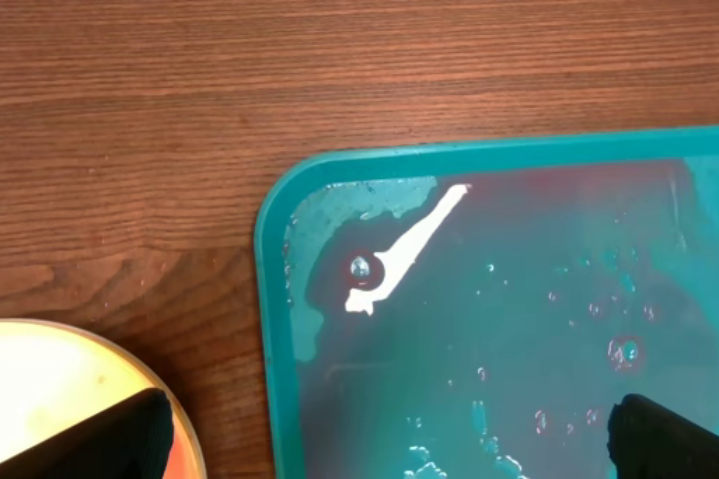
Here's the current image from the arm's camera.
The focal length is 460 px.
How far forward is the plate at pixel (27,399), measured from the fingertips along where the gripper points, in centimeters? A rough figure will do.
10 cm

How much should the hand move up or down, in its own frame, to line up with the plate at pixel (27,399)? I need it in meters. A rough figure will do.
down: 0.09 m

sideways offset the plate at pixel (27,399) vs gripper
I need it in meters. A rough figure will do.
left: 0.18 m

